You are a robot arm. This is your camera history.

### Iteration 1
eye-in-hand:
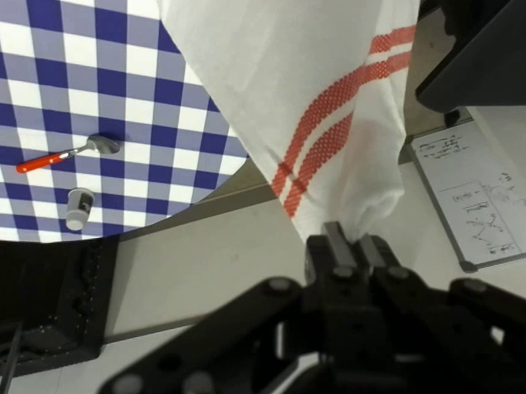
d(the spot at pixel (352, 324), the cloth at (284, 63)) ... 0.113m
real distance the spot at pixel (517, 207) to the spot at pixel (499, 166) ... 0.182m
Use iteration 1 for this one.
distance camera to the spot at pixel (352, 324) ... 0.098m
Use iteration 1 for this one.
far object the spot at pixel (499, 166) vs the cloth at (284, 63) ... the spot at pixel (499, 166)

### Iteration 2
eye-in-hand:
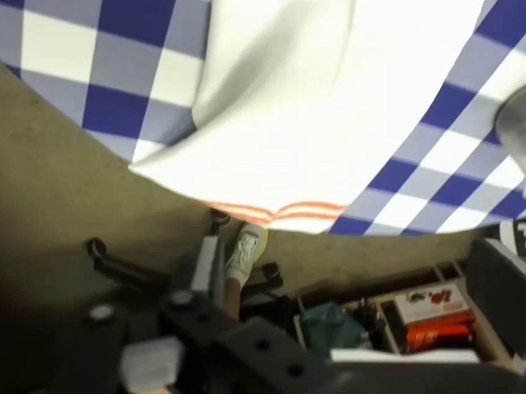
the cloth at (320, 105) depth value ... 0.375m
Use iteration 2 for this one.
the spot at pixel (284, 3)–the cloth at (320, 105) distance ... 0.092m
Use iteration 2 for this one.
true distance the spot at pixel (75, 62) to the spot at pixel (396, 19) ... 0.236m
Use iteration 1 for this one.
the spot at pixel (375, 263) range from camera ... 0.139m
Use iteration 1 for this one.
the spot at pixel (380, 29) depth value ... 0.174m
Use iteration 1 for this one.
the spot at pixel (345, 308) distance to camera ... 0.105m
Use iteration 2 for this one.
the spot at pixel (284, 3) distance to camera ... 0.311m
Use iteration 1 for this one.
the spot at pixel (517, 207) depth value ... 1.375m
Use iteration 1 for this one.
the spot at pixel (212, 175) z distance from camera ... 0.793m
